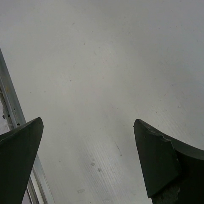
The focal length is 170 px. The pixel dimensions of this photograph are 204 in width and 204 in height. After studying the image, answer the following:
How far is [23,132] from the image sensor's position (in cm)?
10.9

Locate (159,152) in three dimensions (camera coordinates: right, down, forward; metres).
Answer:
(0.033, 0.029, 0.095)

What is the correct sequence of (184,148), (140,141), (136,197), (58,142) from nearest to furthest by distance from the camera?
(184,148) < (140,141) < (136,197) < (58,142)

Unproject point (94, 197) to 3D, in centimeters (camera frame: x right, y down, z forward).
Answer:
(-1.4, 16.9, 29.0)

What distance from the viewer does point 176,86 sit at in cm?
30.2

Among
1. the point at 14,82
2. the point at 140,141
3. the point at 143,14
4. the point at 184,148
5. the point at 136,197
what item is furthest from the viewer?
the point at 14,82

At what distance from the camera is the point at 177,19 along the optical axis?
0.333 m

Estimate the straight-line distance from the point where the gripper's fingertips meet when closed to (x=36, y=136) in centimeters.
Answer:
4.5

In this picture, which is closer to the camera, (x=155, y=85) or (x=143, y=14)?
(x=155, y=85)

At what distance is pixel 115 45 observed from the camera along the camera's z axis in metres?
0.354

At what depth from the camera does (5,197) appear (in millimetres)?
86

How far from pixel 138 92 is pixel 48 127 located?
0.646ft

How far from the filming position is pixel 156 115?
0.980 feet

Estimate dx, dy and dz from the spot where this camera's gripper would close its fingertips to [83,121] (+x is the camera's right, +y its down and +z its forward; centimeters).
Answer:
(-2.4, 2.0, 18.2)

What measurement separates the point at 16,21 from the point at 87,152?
0.406 meters

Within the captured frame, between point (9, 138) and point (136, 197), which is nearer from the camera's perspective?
point (9, 138)

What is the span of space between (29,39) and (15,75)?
10.0 centimetres

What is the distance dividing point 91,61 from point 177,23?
0.185 meters

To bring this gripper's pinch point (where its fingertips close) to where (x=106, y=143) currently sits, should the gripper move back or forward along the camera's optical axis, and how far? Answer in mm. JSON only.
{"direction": "forward", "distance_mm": 159}

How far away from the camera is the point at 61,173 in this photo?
31.5cm

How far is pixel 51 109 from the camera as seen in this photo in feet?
1.165

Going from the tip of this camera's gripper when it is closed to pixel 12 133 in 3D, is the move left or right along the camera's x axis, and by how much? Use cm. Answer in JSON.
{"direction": "left", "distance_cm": 4.3}

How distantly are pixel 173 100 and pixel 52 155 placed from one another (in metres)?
0.253

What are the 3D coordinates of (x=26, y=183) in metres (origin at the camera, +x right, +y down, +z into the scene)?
(-0.054, 0.059, 0.115)

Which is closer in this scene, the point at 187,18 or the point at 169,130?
the point at 169,130

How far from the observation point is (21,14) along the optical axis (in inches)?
17.83

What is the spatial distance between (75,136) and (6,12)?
42.7 cm
